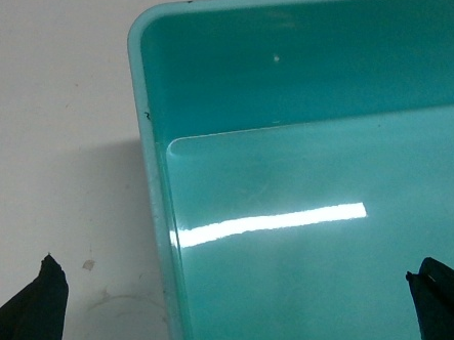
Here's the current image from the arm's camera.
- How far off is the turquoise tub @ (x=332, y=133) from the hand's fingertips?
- 0.161 m
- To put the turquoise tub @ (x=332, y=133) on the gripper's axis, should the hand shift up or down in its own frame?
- down
